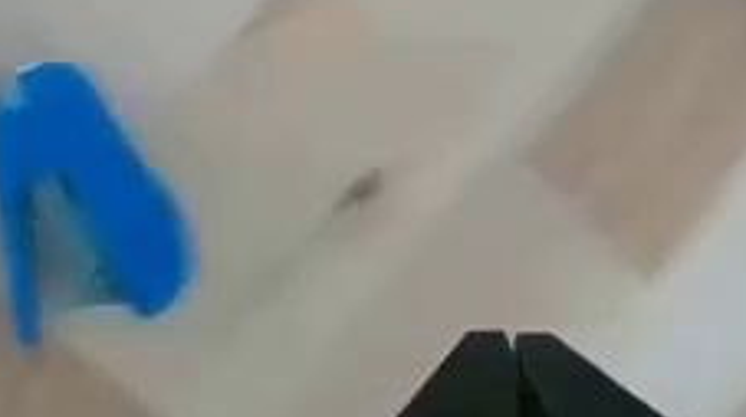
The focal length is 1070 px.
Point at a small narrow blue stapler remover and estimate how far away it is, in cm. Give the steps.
Pixel: (93, 241)
Edge pixels: (47, 64), (106, 300)
Span in the image = √((106 - 47)² + (300 - 64)²) = 243 px
True span ≈ 3.5 cm
Depth = focal length · true span / span in the image = 1070 · 3.5 / 243 = 15.4 cm
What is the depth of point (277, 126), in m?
0.176
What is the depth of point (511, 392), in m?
0.089
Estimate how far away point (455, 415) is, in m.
0.083
